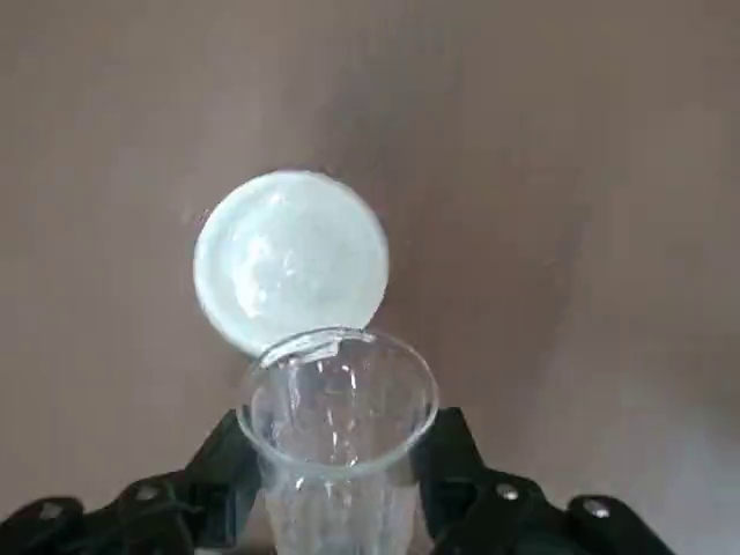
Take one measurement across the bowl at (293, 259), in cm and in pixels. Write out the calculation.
Real size ≈ 12.0 cm
Opposite edges: (194, 283), (383, 232)
Apparent size = √((383 - 194)² + (283 - 232)²) = 196 px
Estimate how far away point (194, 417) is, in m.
0.331
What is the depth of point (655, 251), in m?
0.369
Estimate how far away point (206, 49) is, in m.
0.291
